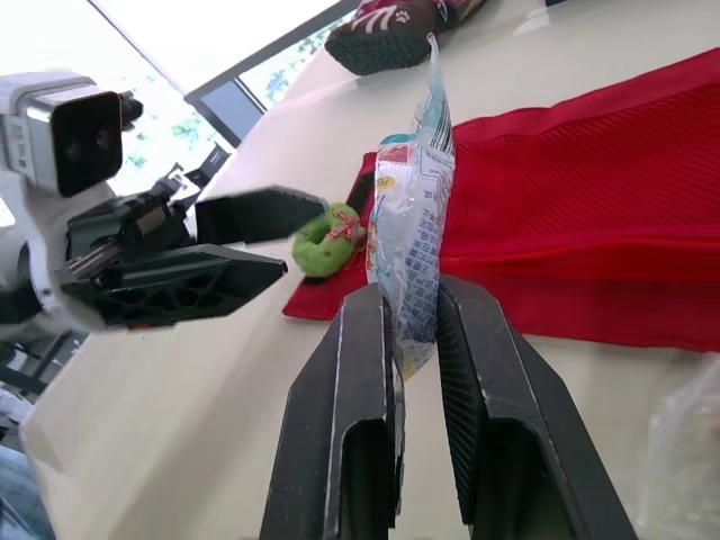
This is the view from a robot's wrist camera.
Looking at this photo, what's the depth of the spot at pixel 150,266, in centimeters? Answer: 18.3 centimeters.
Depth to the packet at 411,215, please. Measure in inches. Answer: 3.5 inches.
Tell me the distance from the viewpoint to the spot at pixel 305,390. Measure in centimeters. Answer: 6.6 centimeters.
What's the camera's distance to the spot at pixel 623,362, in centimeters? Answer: 18.1 centimeters.
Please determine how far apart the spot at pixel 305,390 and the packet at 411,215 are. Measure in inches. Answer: 1.7 inches.
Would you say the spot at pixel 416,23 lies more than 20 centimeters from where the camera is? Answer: Yes.
